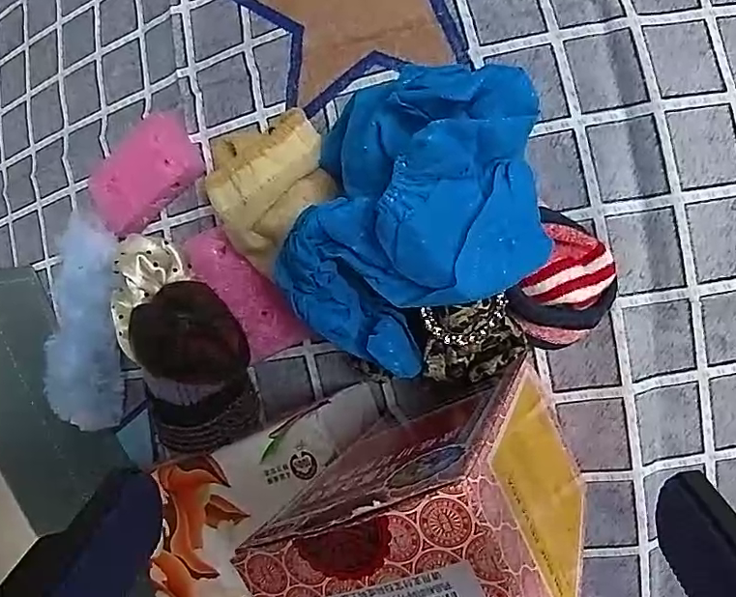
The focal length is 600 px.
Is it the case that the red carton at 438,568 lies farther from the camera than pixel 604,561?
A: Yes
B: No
B: No
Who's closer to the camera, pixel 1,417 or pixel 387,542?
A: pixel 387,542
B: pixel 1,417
A: pixel 387,542
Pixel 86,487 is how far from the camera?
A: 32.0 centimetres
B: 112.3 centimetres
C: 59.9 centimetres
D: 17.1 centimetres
A: 32.0 centimetres
